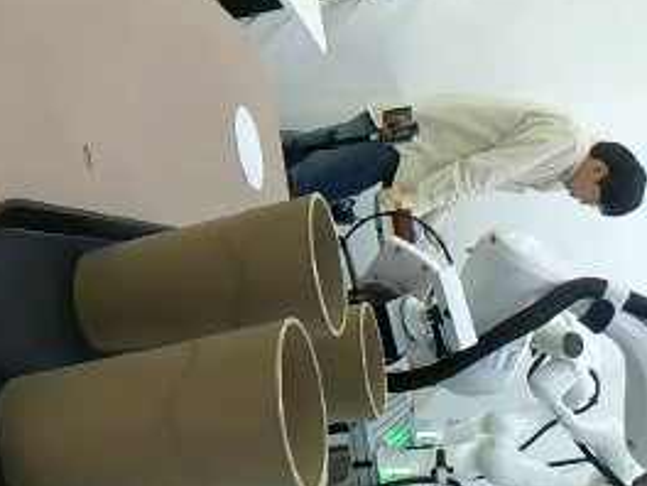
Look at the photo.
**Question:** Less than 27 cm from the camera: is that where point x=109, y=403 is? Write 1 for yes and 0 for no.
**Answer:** 0

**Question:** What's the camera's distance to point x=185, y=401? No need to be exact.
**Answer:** around 38 cm

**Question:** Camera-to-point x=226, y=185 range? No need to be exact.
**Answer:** around 94 cm

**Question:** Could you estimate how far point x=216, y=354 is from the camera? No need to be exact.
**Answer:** around 39 cm

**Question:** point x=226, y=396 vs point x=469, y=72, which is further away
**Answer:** point x=469, y=72

